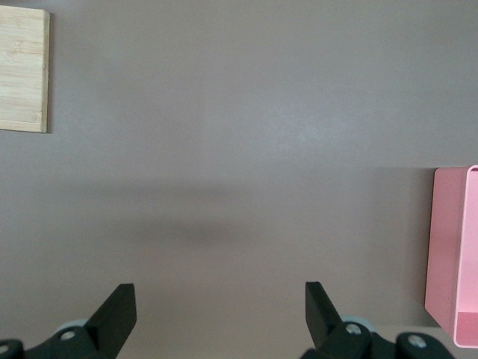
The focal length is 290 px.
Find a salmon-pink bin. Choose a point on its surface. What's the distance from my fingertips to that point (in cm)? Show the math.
Where the fingertips would meet: at (221, 286), depth ≈ 16.4 cm
Salmon-pink bin: at (452, 274), depth ≈ 51.1 cm
Forward = object depth - fingertip depth = 51.1 - 16.4 = 34.7 cm
Right of the fingertips ≈ 38.8 cm
Down from the fingertips ≈ 10.8 cm
Straight-line distance = √(forward² + right² + down²) = √(34.7² + 38.8² + 10.8²) = 53.2 cm
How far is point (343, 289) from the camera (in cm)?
60.5
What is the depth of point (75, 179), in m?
0.603
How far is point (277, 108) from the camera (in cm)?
57.7
